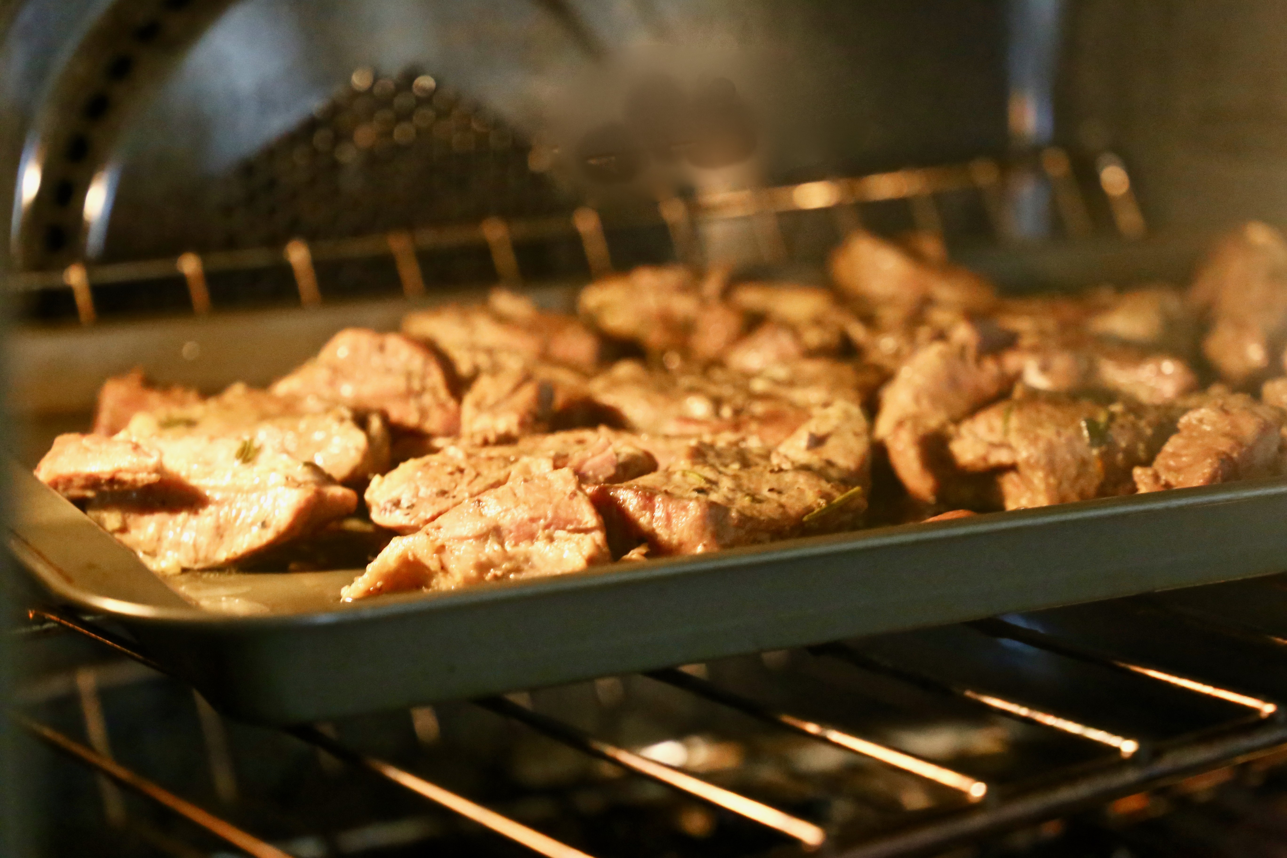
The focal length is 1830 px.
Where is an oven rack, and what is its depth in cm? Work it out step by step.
Location: (596, 232)
Opposite edges: (17, 286), (1129, 178)
Apparent size = sqrt((1129 - 17)^2 + (286 - 178)^2) = 1117 px
Physical size: about 47.0 cm
Depth = focal length * physical size / apparent size = 1830 * 47.0 / 1117 = 77.0 cm
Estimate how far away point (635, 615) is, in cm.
41.6
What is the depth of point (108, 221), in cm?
65.3
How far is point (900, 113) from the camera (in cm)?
79.6
